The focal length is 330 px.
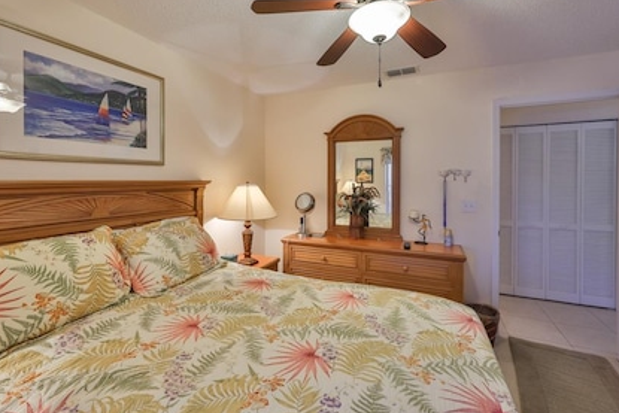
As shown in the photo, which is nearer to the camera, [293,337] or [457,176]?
[293,337]

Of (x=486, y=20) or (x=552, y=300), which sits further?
(x=552, y=300)

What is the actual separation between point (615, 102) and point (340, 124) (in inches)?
109

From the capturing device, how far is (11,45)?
1.53m

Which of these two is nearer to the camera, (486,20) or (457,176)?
(486,20)

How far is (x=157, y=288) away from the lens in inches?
69.6

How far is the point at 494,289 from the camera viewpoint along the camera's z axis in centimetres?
294

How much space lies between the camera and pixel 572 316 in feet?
11.1

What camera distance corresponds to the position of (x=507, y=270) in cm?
397

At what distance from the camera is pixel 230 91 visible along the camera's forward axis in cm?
309

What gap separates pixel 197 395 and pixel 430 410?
0.66 m

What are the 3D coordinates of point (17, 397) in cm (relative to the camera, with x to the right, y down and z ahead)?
(-84, 54, 99)

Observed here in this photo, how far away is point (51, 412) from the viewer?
936mm

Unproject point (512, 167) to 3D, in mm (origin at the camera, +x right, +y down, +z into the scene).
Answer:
(2341, -472, 3832)

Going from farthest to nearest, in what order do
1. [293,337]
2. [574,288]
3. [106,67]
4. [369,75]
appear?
1. [574,288]
2. [369,75]
3. [106,67]
4. [293,337]

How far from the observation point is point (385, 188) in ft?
10.6

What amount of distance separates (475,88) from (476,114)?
0.23m

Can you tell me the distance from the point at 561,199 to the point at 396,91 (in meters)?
2.26

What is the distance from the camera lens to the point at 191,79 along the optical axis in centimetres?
263

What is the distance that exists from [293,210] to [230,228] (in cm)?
77

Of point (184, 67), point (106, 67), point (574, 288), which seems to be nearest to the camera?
point (106, 67)

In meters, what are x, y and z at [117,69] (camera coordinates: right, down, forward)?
(-1.24, -0.89, 2.04)

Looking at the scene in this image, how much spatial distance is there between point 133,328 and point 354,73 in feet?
8.60
